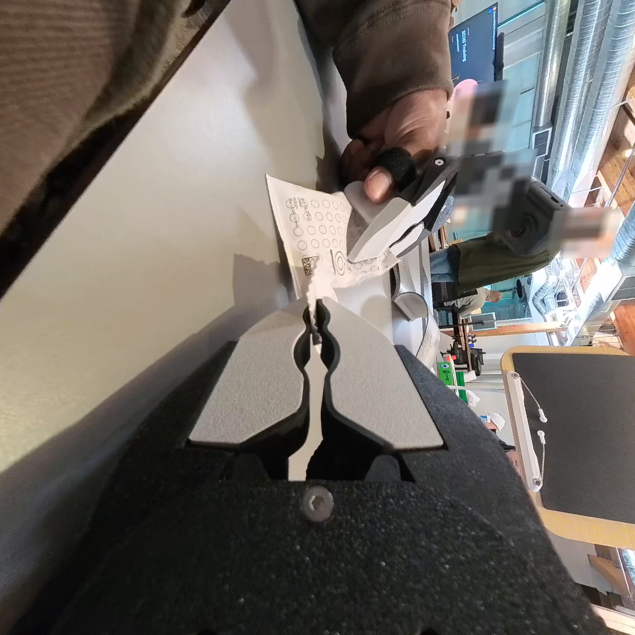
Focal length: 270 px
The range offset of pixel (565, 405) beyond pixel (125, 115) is 423 mm.
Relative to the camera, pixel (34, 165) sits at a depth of 67 mm.
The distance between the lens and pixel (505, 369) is 575 mm.
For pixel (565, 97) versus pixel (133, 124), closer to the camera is pixel (133, 124).
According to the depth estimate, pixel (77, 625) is 37 mm from the camera.
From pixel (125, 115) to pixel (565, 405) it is 736 mm.
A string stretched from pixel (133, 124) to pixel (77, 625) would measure 131 mm.
